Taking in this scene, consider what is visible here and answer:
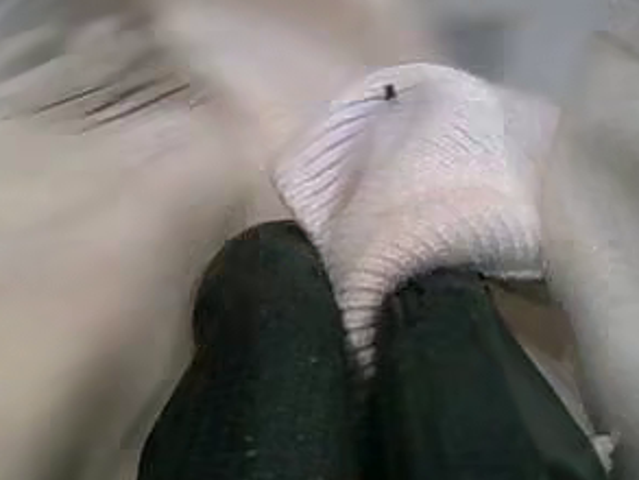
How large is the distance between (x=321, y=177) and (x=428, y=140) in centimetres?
1.2

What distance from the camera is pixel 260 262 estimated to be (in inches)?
3.03

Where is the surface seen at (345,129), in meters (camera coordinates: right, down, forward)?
(0.002, -0.012, 0.094)

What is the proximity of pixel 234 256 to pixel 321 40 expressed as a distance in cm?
6.3

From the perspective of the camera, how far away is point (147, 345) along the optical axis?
0.278 feet

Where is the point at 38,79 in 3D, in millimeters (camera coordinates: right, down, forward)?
(-57, -32, 173)

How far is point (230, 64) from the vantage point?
0.438 feet

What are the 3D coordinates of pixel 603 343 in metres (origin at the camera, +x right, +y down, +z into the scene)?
(0.025, 0.009, 0.081)

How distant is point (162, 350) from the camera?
0.085m

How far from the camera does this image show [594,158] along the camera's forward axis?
8.8cm

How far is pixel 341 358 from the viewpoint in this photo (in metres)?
0.070

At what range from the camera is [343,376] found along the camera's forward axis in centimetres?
6.9

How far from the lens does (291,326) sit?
0.229ft

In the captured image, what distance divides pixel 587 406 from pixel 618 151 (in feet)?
0.078

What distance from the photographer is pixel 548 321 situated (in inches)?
3.31
